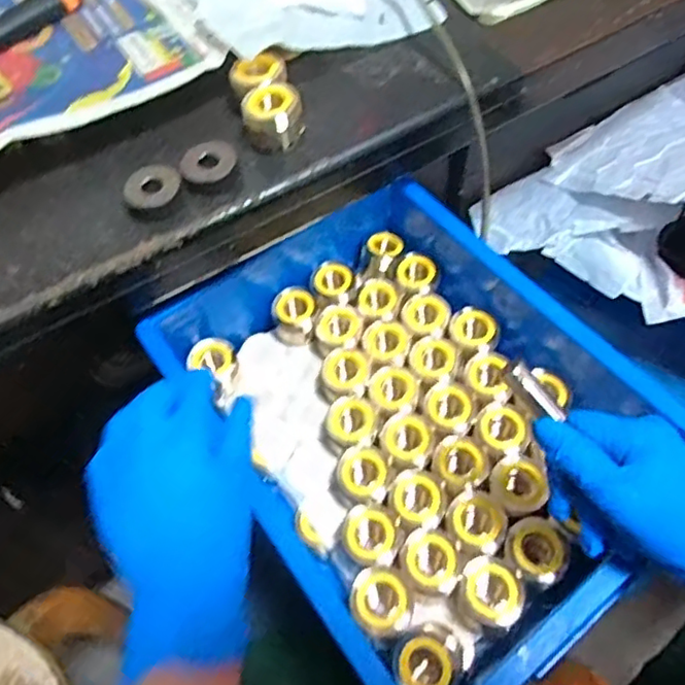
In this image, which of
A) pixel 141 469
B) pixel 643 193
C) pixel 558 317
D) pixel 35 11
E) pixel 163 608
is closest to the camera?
pixel 163 608

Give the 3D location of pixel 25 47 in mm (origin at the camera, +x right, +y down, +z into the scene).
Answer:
(-266, -248, 500)

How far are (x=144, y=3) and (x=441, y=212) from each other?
31.6 cm

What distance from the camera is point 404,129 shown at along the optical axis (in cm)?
47.4

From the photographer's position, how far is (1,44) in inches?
19.52

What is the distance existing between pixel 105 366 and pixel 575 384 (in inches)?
17.14

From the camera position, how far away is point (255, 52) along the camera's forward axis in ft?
1.467

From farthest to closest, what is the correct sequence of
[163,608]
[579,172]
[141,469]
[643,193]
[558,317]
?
[579,172], [643,193], [558,317], [141,469], [163,608]

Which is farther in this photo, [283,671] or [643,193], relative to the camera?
[643,193]

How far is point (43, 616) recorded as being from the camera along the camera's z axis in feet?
2.275

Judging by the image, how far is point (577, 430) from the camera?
34.7 cm

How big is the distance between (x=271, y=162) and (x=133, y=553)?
0.281 meters

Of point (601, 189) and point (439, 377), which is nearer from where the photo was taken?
point (439, 377)

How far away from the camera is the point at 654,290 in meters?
0.610

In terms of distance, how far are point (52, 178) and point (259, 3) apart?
0.215 m

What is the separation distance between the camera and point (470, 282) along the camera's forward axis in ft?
1.810

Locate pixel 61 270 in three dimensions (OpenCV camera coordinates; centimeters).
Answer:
(-19.0, -5.0, 41.7)

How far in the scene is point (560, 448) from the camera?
1.117ft

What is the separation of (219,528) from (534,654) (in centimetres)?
18.6

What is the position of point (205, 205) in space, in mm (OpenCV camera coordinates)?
(-98, -100, 441)

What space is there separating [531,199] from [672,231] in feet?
0.494

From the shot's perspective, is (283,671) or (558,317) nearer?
(558,317)

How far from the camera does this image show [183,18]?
0.503m
